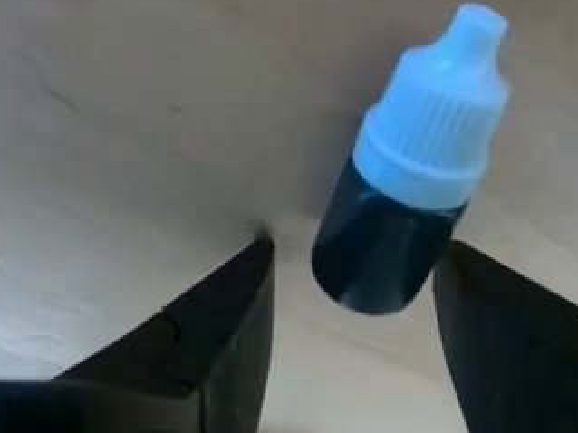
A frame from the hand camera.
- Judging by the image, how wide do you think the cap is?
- 0.6 in
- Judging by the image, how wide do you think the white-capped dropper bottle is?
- 0.7 in
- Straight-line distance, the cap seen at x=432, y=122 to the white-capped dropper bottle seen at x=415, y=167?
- 0.3 in
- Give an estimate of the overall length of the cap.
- 1.1 in
